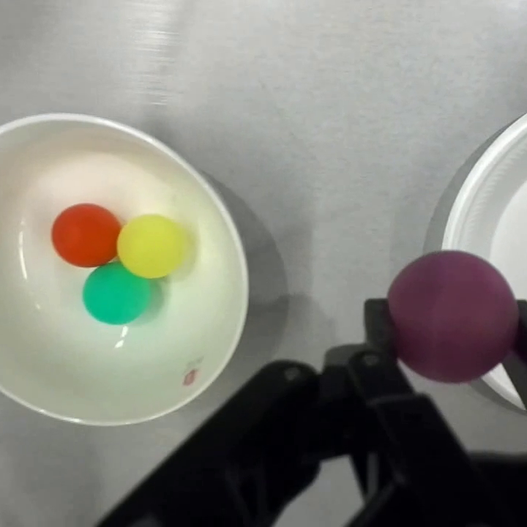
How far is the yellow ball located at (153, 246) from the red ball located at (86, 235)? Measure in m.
Roughly 0.040 m

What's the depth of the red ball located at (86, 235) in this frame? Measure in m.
Roughly 0.321 m

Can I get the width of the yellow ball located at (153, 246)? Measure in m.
Roughly 0.042 m

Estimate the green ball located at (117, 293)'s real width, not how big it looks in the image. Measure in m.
Roughly 0.040 m

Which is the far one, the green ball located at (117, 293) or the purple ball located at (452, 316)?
The green ball

